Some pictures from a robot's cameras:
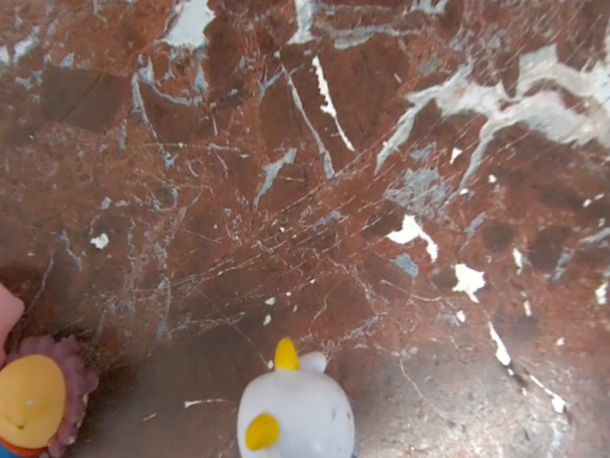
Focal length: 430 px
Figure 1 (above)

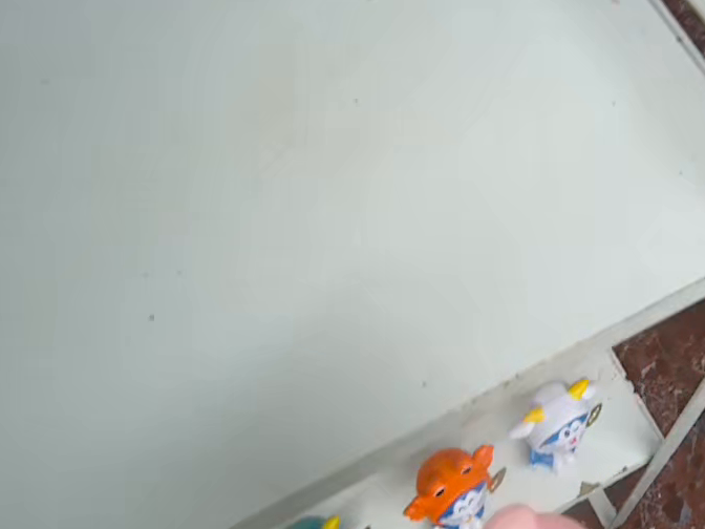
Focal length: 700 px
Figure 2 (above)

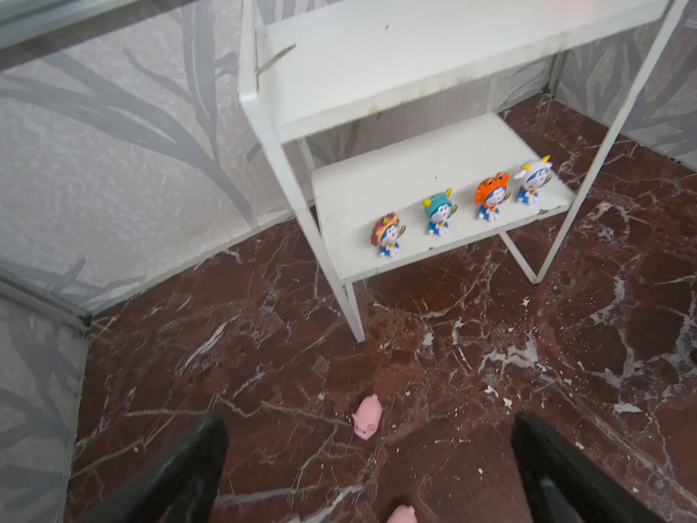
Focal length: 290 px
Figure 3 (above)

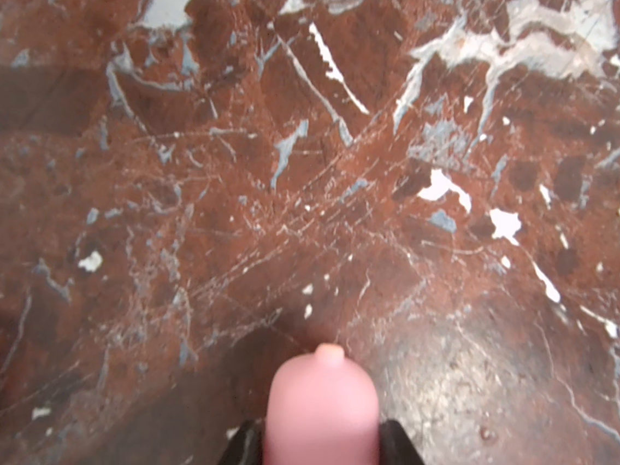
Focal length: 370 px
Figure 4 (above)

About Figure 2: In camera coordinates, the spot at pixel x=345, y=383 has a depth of 153 mm.
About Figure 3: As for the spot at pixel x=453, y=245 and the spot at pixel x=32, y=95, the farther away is the spot at pixel x=32, y=95.
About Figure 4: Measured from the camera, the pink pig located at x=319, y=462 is 85 mm away.
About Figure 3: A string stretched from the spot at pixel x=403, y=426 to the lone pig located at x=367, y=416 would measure 51 mm.
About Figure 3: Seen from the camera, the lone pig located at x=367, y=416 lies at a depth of 373 mm.
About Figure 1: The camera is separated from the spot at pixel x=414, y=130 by 147 mm.
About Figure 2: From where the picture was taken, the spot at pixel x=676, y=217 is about 156 mm away.
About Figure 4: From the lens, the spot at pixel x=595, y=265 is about 116 mm away.
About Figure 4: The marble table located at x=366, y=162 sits 116 mm from the camera.
